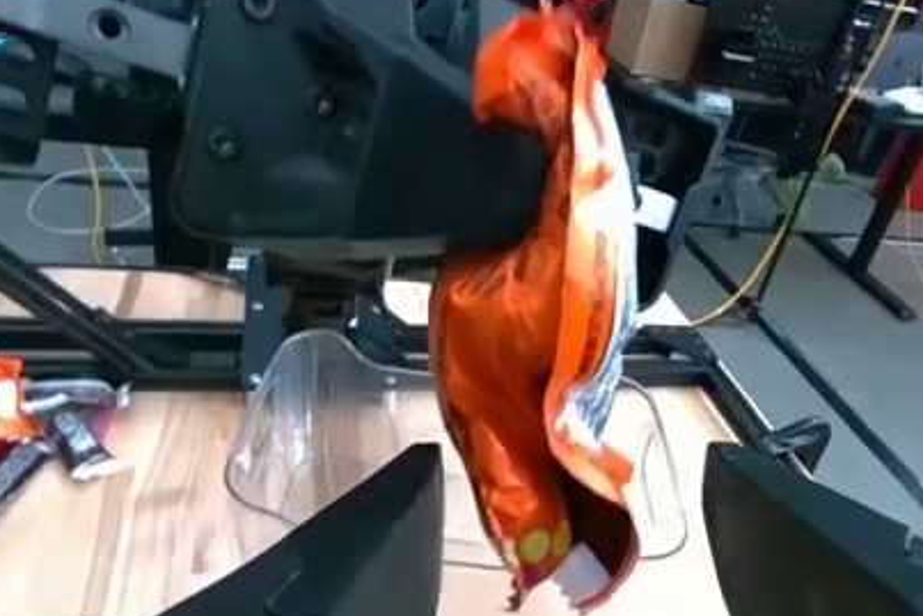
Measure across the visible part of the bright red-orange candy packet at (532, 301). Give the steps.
Physical span ~ 2.9 cm
Edge pixels: (431, 301), (637, 301)
Apparent span = 637 - 431 = 206 px
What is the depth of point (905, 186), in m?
3.139
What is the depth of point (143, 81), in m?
0.135
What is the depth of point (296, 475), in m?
0.536
